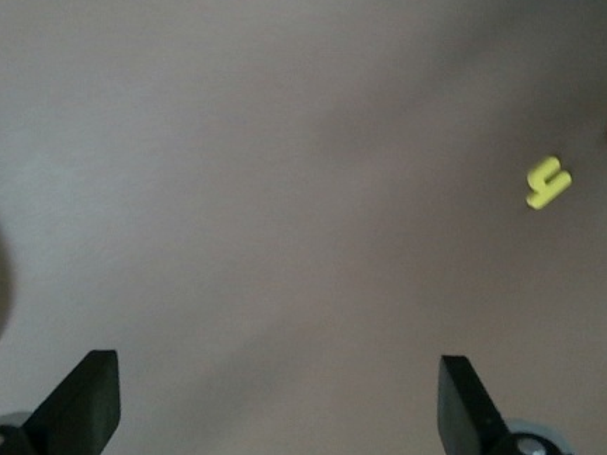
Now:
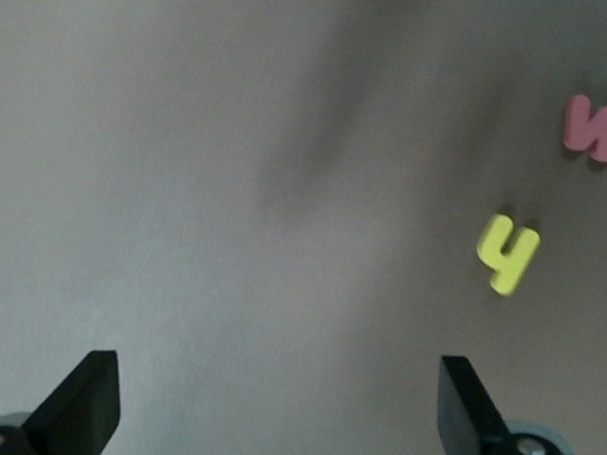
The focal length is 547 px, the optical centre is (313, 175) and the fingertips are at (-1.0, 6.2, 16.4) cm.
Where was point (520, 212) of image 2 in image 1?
[565, 160]
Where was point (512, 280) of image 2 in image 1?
[544, 200]
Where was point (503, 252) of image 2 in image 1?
[545, 181]
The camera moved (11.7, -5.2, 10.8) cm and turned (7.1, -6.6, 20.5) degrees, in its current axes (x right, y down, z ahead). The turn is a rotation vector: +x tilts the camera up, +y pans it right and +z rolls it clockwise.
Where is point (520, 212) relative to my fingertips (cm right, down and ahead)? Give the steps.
In image 1: (565, 160)
Lens distortion: small
Corrected for the turn = (565, 160) rotated by (-7.1, 6.6, -20.5) degrees = (632, 124)
Shift in x = 632 − 520 = 112 px
Pixels from centre = 632 − 313 = 319 px
Depth = (focal length × move right − pixels from centre × move ahead) ÷ shift = (547 × 11.7 − 319 × 10.8) ÷ 112 = (6399.9 − 3445.2) ÷ 112 = 2954.7 ÷ 112 = 26.4 cm
Right of the camera = (x − centre x) × depth ÷ focal length = (520 − 313) × 26.4 ÷ 547 = 10.0 cm
Down from the camera = (y − centre y) × depth ÷ focal length = (212 − 175) × 26.4 ÷ 547 = 1.8 cm
Offset = (right, down, depth) − fingertips = (10.0, 1.8, 26.4) − (-1.0, 6.2, 16.4) = (11.0, -4.4, 10.0) cm
Between the fingers? no
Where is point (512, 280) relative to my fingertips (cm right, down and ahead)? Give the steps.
In image 1: (544, 200)
Lens distortion: small
Corrected for the turn = (544, 200) rotated by (-7.1, 6.6, -20.5) degrees = (628, 171)
Shift in x = 628 − 512 = 116 px
Pixels from centre = 628 − 313 = 315 px
Depth = (focal length × move right − pixels from centre × move ahead) ÷ shift = (547 × 11.7 − 315 × 10.8) ÷ 116 = (6399.9 − 3402) ÷ 116 = 2997.9 ÷ 116 = 25.8 cm
Right of the camera = (x − centre x) × depth ÷ focal length = (512 − 313) × 25.8 ÷ 547 = 9.4 cm
Down from the camera = (y − centre y) × depth ÷ focal length = (280 − 175) × 25.8 ÷ 547 = 5.0 cm
Offset = (right, down, depth) − fingertips = (9.4, 5.0, 25.8) − (-1.0, 6.2, 16.4) = (10.4, -1.2, 9.4) cm
Between the fingers? no
